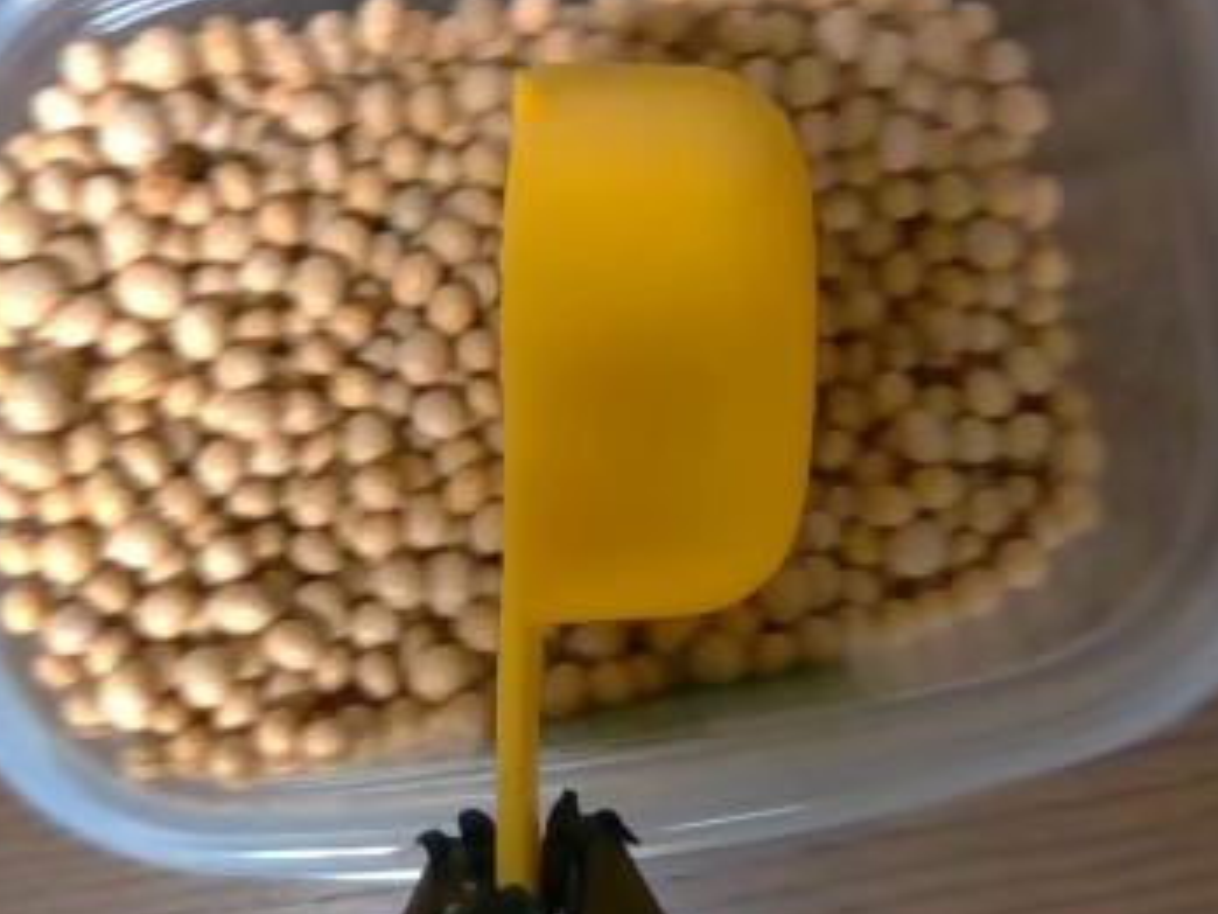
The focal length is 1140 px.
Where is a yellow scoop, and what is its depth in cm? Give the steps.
Location: (656, 183)
Edge pixels: (507, 477), (804, 479)
Span in pixels = √((804 - 507)² + (479 - 477)²) = 297 px
True span ≈ 2.9 cm
Distance = focal length · true span / span in pixels = 1140 · 2.9 / 297 = 11.1 cm
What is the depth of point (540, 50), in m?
0.148
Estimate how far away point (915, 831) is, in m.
0.187
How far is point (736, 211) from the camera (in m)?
0.104
